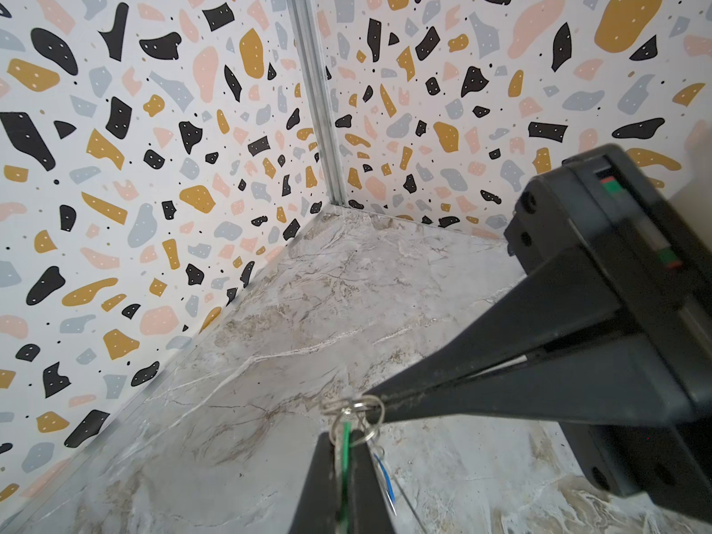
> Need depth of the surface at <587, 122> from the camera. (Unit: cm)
48.3 centimetres
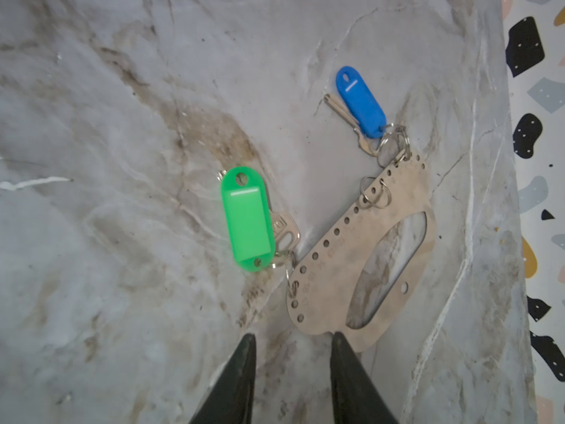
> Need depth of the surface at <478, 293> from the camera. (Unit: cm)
21.5 centimetres
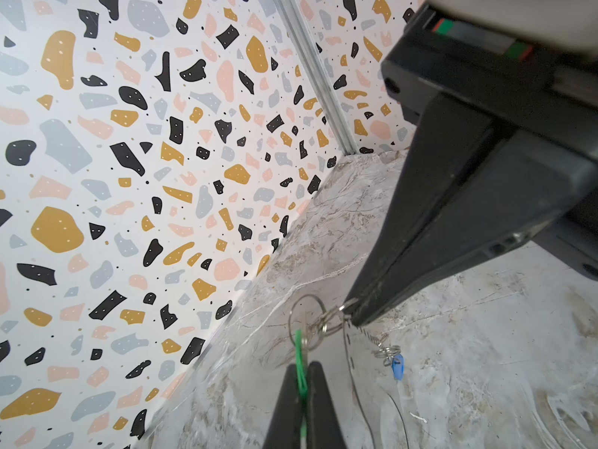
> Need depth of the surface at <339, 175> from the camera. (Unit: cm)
70.2 centimetres
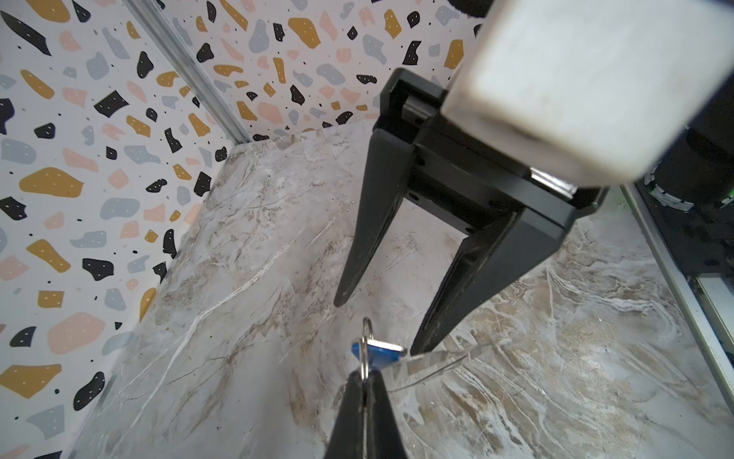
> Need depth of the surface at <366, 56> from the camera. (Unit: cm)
51.5 centimetres
